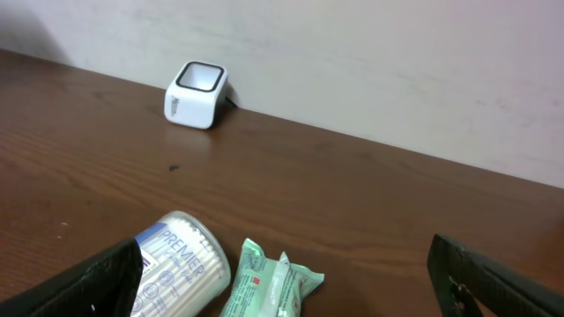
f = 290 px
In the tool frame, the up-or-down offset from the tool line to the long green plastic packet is 4.9 inches down.
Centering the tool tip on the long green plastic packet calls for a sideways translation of 0.2 inches left.
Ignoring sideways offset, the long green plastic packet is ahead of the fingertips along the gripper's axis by 3.9 inches.
